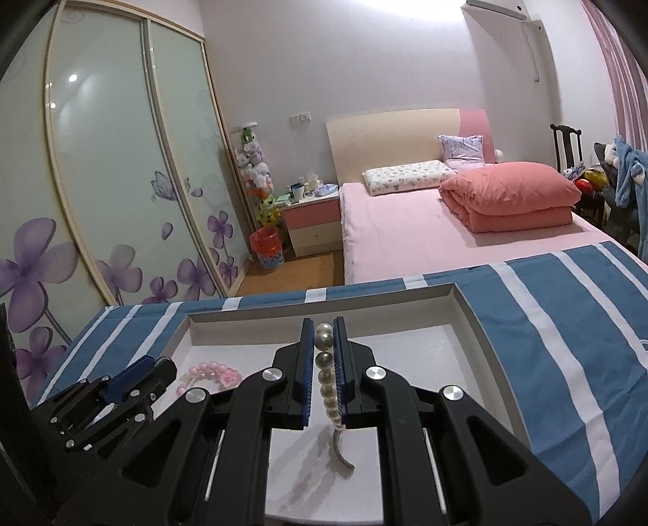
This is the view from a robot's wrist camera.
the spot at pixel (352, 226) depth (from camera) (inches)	51.0
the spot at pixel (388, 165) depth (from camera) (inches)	75.3
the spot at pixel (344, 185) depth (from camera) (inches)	77.4
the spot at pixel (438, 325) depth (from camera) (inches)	9.2
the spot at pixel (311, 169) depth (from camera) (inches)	81.0
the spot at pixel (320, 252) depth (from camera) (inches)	80.7
